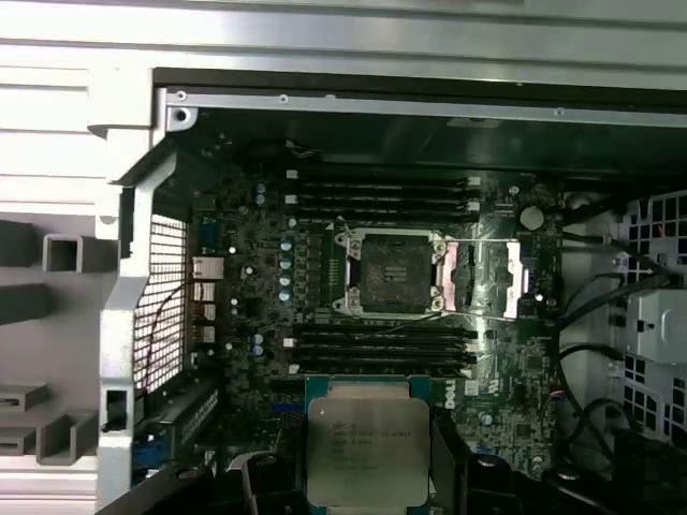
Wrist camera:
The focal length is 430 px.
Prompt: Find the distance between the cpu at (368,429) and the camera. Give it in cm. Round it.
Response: 15

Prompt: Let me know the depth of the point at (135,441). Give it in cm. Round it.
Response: 21

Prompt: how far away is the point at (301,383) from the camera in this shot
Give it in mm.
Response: 351

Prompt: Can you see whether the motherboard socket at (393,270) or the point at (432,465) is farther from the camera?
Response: motherboard socket at (393,270)

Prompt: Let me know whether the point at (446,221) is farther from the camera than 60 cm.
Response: no

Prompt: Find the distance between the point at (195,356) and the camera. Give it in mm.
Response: 330

